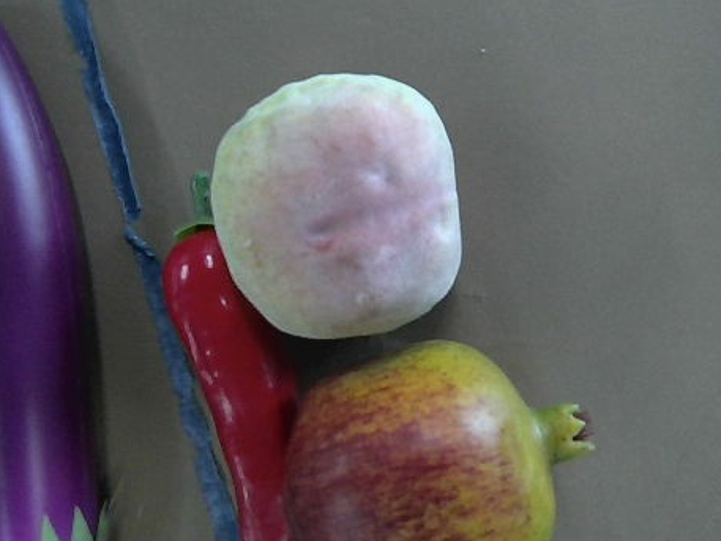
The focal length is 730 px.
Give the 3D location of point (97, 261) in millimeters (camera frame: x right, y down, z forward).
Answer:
(-95, -4, 266)

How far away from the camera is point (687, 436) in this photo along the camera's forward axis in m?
0.244

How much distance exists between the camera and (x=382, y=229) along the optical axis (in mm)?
188

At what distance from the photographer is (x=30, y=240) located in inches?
9.24

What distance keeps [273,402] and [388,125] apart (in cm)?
9.9

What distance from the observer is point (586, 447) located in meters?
0.206

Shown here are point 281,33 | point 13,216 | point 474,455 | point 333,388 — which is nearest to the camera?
point 474,455

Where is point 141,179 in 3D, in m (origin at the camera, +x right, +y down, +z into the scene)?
(-0.079, -0.033, 0.263)

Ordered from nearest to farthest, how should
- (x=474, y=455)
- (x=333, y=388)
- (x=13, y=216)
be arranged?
(x=474, y=455) < (x=333, y=388) < (x=13, y=216)

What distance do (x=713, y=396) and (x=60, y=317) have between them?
217 mm

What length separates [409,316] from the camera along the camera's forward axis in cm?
20.9

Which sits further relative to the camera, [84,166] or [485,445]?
[84,166]

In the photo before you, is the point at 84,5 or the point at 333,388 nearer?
the point at 333,388

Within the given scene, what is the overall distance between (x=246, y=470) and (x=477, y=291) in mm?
96

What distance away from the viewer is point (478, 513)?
18.3 centimetres

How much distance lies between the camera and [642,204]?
24.2 centimetres

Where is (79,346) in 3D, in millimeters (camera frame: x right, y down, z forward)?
(-94, 25, 247)

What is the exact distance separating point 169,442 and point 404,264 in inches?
4.96

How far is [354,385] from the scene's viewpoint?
0.668 feet

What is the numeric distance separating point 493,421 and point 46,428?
144 millimetres

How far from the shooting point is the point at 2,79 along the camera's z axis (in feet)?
0.775

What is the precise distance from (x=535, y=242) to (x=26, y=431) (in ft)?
0.582

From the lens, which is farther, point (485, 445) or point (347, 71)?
point (347, 71)
